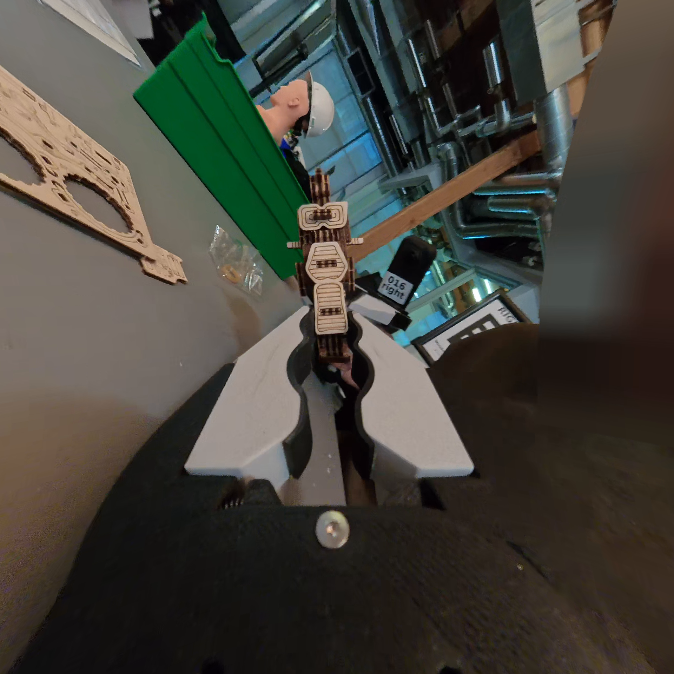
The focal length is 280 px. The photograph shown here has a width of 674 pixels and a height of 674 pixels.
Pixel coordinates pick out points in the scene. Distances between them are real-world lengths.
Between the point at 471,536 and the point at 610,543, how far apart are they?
24.3 centimetres

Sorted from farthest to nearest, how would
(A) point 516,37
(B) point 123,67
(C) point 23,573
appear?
1. (A) point 516,37
2. (B) point 123,67
3. (C) point 23,573

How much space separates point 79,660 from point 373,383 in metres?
0.073

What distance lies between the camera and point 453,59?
3324mm

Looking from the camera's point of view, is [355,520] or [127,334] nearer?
[355,520]

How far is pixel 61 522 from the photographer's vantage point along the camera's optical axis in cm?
7.7

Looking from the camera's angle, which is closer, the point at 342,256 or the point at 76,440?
the point at 76,440

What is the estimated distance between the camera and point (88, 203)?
0.487 ft

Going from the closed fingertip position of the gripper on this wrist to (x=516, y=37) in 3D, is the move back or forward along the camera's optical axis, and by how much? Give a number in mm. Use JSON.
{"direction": "forward", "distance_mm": 1783}

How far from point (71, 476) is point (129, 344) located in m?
0.059

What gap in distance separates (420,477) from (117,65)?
456 mm

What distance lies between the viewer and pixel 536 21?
178.0 cm

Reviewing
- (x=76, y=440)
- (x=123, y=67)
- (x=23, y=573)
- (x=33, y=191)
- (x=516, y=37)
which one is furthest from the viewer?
(x=516, y=37)

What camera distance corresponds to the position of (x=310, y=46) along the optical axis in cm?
99.4

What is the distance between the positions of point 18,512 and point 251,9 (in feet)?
20.636

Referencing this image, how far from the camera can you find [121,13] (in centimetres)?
201.7

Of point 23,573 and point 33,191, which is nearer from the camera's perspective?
point 23,573

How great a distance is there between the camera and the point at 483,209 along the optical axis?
11.142 ft

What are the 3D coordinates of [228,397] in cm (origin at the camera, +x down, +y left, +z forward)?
(1.8, 3.1, 8.2)

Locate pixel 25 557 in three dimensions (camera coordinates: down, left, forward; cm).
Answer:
(5.3, 7.5, 6.8)

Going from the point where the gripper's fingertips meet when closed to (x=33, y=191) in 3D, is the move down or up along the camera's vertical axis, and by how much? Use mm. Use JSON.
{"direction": "up", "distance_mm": 45}

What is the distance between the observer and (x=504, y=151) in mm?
2547

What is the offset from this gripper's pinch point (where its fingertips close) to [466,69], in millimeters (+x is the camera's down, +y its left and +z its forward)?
(-3035, -1475, 3073)

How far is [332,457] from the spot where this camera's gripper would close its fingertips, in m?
0.177

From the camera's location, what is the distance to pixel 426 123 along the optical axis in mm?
3993

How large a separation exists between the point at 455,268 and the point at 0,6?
17.601 ft

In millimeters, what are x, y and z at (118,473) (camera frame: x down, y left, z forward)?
(46, 74, 96)
